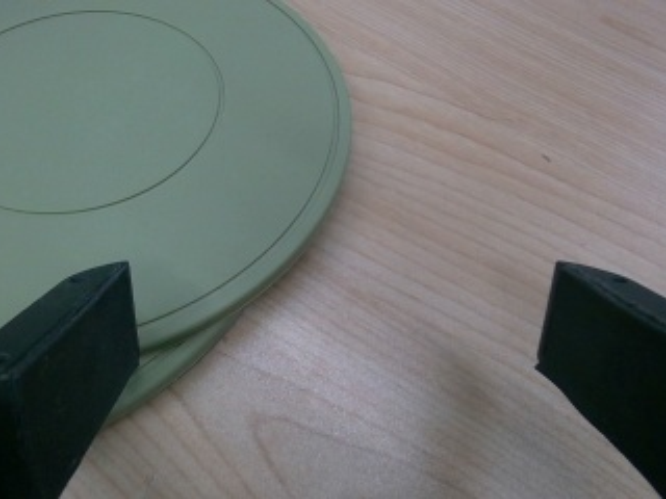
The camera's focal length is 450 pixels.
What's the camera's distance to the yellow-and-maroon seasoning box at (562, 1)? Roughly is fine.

Not in view.

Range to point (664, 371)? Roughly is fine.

66 mm.

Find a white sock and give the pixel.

No white sock in view.

